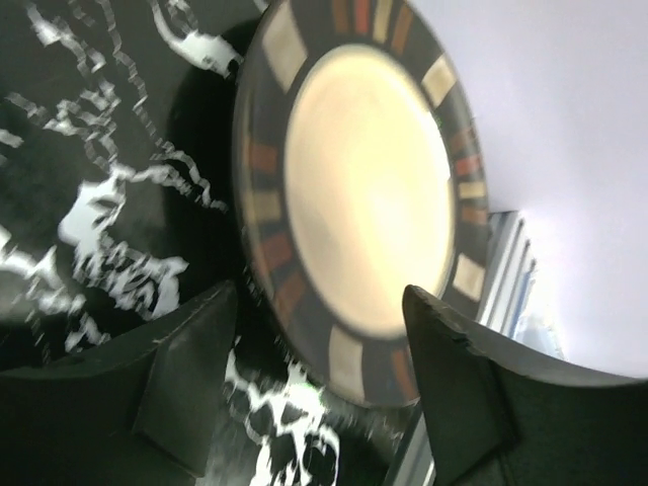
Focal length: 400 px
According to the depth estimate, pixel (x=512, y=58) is 33.4 centimetres from the camera.
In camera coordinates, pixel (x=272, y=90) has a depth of 15.4 centimetres.
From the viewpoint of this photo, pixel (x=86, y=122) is 12.3 centimetres away.
